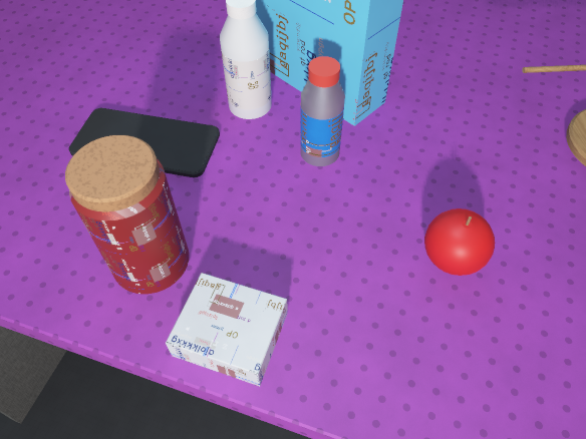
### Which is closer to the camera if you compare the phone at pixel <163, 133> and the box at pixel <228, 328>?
the box

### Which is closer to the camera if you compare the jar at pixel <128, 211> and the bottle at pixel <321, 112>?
the jar

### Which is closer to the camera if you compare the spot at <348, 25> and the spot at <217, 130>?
the spot at <348, 25>

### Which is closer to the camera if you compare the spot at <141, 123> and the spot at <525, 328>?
the spot at <525, 328>

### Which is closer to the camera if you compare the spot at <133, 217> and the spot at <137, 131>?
the spot at <133, 217>

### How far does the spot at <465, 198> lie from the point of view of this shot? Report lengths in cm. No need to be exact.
55 centimetres

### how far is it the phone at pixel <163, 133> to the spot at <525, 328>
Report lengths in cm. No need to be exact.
42 centimetres

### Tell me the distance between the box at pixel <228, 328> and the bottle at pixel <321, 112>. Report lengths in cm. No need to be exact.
22 centimetres

